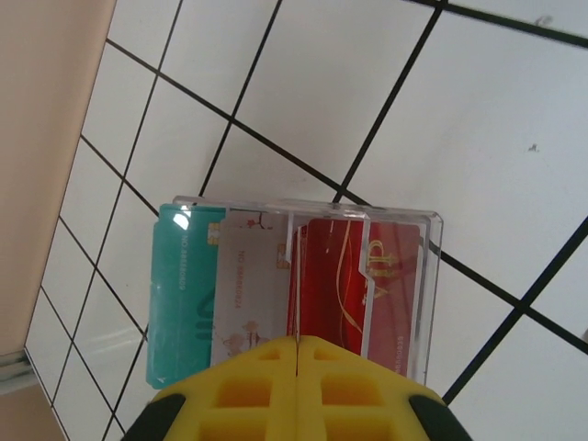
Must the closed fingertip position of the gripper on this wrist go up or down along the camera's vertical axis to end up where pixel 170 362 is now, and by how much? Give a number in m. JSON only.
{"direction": "down", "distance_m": 0.036}

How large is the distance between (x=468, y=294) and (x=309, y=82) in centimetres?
14.2

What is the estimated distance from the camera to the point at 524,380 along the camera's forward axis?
0.150 m

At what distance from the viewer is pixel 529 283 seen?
0.149 m

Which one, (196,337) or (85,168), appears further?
(85,168)

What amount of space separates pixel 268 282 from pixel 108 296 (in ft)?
0.819

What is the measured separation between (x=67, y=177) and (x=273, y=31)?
0.989 feet

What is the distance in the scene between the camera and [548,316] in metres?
0.145

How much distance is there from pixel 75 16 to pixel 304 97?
28.3 cm

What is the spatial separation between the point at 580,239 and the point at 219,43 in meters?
0.241

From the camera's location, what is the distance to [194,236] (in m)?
0.179

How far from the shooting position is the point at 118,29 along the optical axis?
333 mm

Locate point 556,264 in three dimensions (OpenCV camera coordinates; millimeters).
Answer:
(105, 17, 144)

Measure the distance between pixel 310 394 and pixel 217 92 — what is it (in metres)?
0.235

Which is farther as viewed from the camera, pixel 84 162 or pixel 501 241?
pixel 84 162

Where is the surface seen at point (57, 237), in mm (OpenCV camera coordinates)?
(-268, 17, 412)

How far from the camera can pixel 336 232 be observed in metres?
0.151

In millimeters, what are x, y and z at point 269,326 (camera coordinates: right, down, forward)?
(-10, 46, 162)

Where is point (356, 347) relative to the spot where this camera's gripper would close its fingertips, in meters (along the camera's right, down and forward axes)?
(0.026, 0.019, 0.060)

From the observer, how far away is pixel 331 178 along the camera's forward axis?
8.00 inches

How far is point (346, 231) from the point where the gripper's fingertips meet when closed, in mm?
69

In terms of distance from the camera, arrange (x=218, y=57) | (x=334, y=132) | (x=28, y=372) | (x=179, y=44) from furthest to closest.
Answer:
(x=28, y=372) → (x=179, y=44) → (x=218, y=57) → (x=334, y=132)

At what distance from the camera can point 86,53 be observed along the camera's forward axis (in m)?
0.361

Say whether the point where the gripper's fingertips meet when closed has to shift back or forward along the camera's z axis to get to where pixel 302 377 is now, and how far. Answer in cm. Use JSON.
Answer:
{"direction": "back", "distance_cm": 2.4}

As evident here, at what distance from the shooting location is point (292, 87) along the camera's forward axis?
218mm

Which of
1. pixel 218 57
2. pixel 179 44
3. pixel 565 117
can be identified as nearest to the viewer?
pixel 565 117

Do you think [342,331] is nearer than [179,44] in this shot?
Yes
